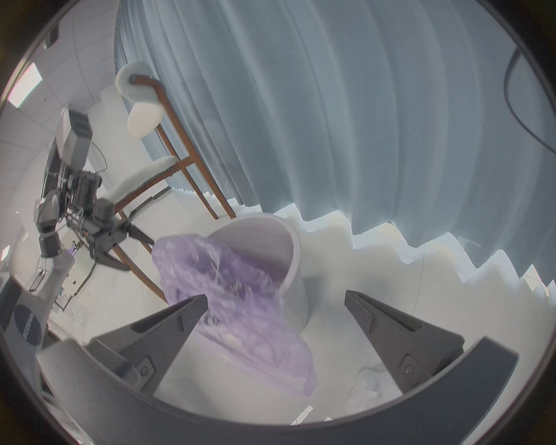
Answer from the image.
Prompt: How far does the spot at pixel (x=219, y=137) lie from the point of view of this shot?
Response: 58.0 cm

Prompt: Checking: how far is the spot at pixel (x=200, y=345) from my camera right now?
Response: 33.1 cm

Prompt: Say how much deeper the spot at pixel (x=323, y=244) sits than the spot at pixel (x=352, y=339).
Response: 23.4 cm

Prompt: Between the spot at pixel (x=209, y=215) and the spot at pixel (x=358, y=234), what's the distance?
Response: 88.3 cm

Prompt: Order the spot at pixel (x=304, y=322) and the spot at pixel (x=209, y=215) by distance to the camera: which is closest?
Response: The spot at pixel (x=304, y=322)

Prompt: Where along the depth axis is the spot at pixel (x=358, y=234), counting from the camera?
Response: 43.2 cm

